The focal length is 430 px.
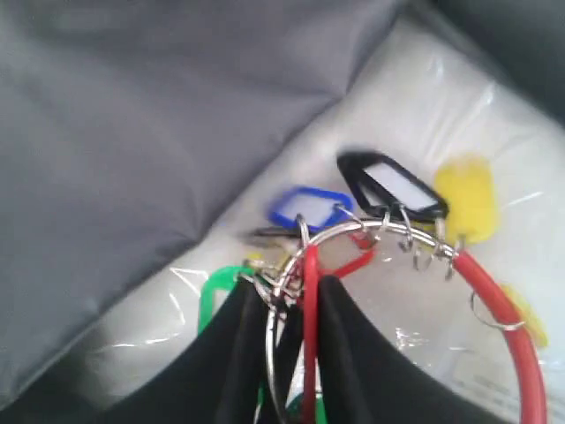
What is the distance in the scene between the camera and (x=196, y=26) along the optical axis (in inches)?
7.26

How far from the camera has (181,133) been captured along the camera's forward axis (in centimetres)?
17.9

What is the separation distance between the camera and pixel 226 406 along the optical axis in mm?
62

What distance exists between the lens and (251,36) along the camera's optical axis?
178 mm

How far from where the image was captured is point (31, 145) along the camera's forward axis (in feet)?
0.60

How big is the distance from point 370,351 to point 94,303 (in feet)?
0.42

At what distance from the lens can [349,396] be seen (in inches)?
2.63

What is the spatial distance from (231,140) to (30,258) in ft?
0.31

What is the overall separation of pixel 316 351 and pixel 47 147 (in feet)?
0.47

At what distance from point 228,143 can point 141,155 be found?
0.04m

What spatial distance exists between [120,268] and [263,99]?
88 mm

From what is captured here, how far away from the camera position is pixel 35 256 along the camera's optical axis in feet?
0.58

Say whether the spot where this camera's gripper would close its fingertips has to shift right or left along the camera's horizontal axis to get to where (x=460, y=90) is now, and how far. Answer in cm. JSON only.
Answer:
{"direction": "right", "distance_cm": 8.7}

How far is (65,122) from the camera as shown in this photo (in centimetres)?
18.4

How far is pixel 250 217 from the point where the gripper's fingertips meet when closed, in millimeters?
88

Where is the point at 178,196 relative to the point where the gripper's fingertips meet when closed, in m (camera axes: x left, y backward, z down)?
(0.044, -0.058, -0.030)

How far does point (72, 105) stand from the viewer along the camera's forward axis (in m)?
0.18

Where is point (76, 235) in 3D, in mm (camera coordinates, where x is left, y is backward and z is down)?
(83, -178, 18)

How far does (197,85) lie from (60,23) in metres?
0.07

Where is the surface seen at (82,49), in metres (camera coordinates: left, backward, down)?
(0.086, -0.189, -0.062)

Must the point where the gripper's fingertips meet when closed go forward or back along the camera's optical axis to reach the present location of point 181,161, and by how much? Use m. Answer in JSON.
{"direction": "forward", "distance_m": 0.058}

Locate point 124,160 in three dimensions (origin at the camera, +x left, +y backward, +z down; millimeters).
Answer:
(65, -181, -13)
